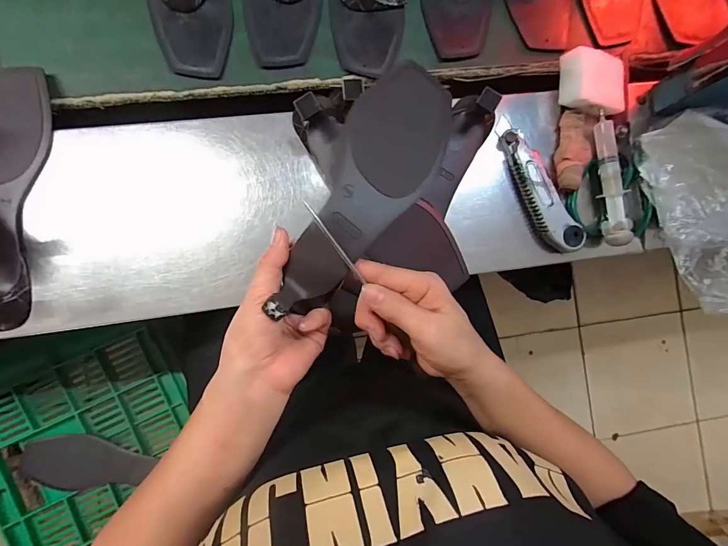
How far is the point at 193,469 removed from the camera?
261 mm

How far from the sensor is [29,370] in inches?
21.89

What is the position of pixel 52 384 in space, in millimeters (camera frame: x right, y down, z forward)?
(-484, 173, 565)

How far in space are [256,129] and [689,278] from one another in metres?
0.476

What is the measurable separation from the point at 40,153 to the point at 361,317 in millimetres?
358

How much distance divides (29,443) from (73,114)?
0.509 meters

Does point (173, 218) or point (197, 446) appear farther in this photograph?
point (173, 218)

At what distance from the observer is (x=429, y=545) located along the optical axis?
19.2cm

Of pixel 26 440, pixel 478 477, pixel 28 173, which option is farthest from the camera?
pixel 26 440

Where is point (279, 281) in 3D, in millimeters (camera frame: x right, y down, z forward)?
(-66, 7, 287)

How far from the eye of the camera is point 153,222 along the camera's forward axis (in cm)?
36.4

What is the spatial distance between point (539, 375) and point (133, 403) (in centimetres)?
120.7

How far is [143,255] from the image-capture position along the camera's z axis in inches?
14.31

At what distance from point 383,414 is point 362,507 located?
125 millimetres

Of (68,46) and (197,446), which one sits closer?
(197,446)

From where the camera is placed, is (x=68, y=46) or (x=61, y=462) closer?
(x=68, y=46)

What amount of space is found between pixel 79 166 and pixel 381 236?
308mm

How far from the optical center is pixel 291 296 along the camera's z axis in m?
0.285

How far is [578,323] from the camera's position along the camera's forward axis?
51.16 inches

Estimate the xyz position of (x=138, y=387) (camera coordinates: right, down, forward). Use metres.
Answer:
(-0.363, 0.184, 0.585)

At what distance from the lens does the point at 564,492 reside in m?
0.233

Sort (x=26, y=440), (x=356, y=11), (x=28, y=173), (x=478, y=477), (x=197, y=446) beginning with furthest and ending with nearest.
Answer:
(x=26, y=440) > (x=356, y=11) > (x=28, y=173) > (x=197, y=446) > (x=478, y=477)

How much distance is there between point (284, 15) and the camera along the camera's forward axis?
1.338 feet
